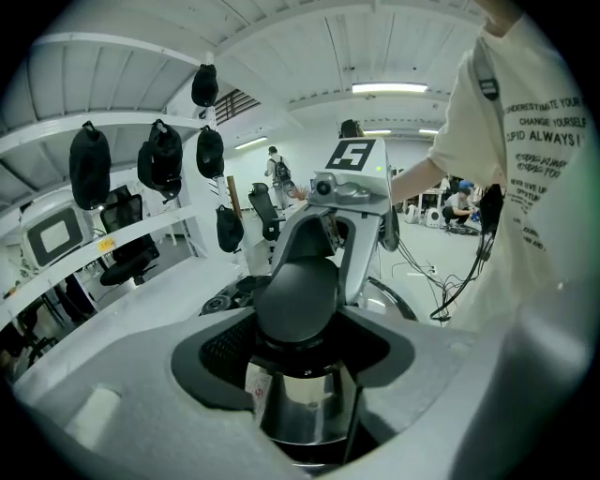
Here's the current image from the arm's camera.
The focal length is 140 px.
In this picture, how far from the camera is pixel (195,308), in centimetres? Looks like 53.8 cm.
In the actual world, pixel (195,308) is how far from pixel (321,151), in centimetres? Looks like 447.6 cm.
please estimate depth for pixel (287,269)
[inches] That's 5.0 in.
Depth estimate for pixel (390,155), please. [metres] Depth: 3.844 m.
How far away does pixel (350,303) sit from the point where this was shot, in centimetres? Close to 9.8 cm.
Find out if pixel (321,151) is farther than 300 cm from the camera Yes
